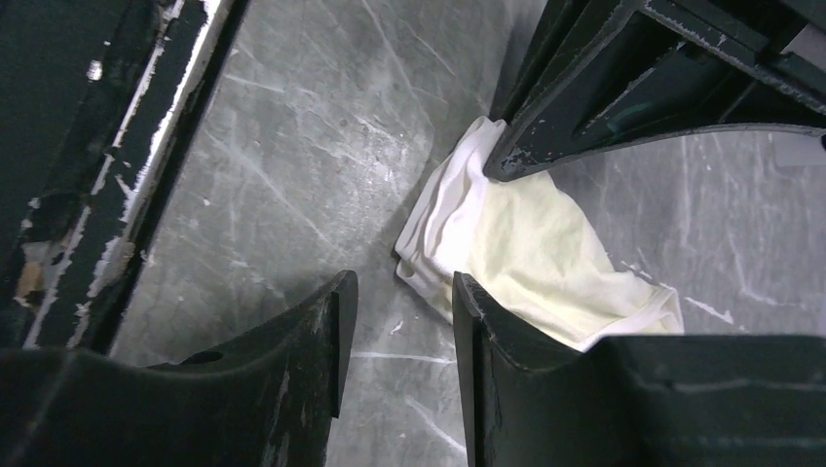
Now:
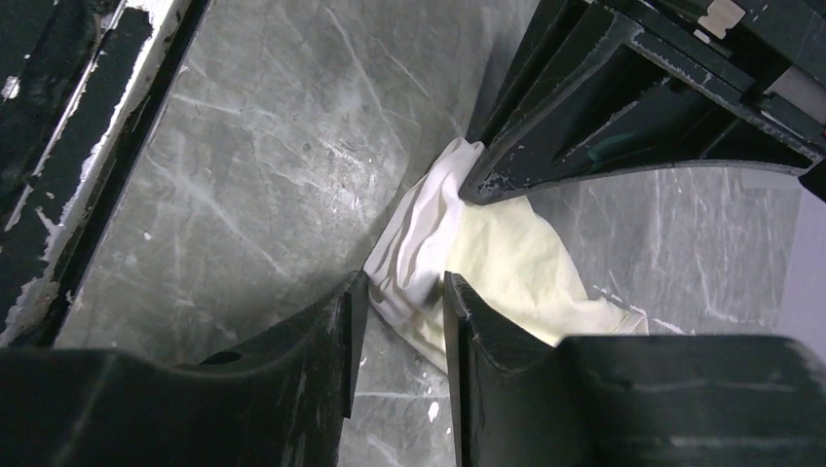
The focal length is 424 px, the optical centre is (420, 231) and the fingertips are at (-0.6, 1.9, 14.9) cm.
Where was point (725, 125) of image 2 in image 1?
[742, 88]
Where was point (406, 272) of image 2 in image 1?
[433, 245]
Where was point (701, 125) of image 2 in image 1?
[719, 91]
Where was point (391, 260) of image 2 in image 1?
[419, 235]
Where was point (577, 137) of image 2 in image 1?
[596, 108]
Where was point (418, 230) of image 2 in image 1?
[444, 206]
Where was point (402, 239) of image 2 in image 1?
[429, 215]
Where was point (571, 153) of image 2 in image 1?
[590, 124]
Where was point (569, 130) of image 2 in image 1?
[588, 102]
